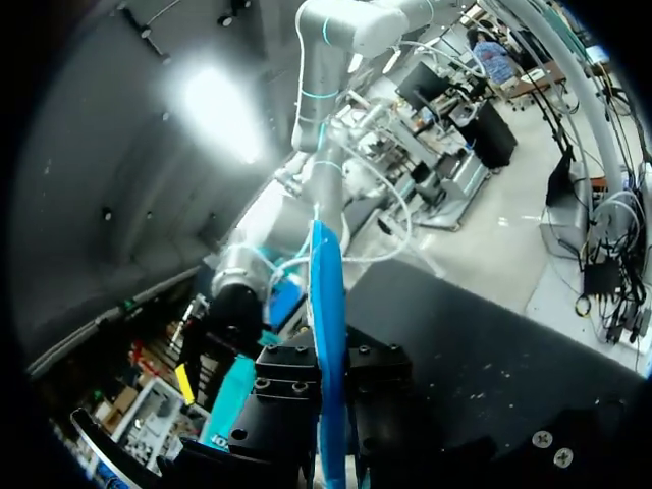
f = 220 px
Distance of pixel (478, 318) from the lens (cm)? Approx. 23.5 centimetres
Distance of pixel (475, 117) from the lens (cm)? Approx. 126.4 centimetres
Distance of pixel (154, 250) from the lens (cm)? Approx. 293.4 centimetres
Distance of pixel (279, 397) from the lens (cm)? Approx. 6.4 centimetres
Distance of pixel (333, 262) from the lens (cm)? Approx. 9.9 centimetres
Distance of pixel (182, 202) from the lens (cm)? Approx. 303.0 centimetres
